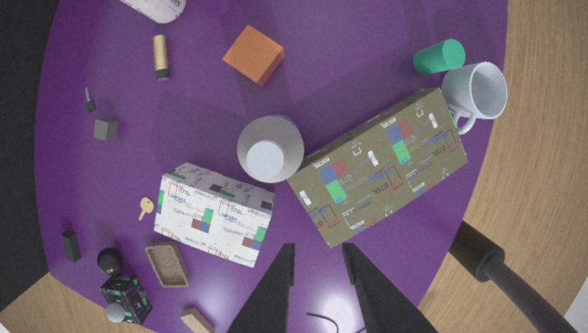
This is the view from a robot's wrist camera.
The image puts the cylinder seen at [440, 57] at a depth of 0.27 metres.
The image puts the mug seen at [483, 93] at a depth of 0.34 metres.
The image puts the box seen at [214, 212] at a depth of 0.31 metres.
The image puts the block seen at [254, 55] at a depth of 0.30 metres.
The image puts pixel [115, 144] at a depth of 0.37 metres.
